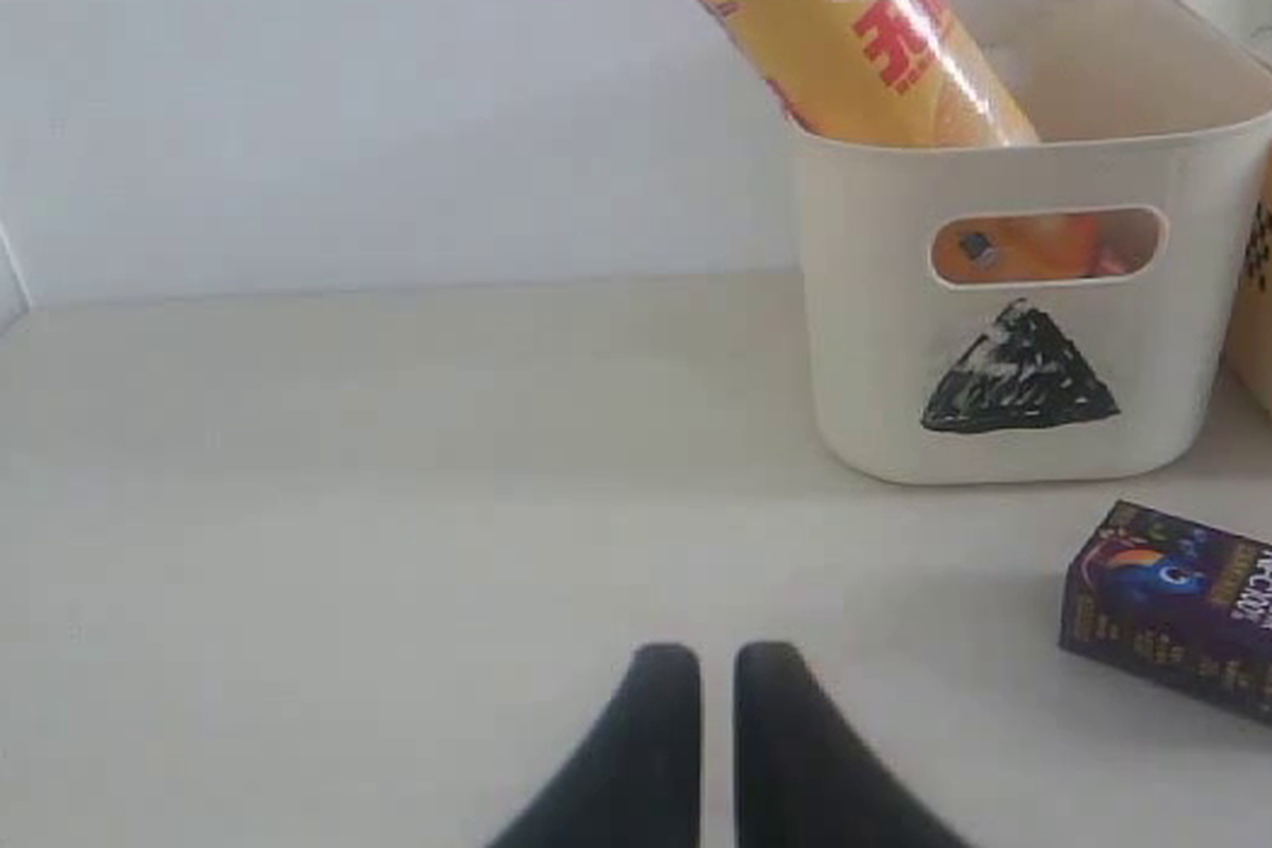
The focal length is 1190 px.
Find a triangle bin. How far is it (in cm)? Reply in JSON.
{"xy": [873, 289], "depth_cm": 43.7}
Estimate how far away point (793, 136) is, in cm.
43.4
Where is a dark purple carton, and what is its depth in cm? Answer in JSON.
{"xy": [1229, 619], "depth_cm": 35.9}
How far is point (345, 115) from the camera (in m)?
0.664
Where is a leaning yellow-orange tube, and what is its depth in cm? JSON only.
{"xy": [861, 35], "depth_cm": 42.1}
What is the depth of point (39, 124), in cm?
67.5
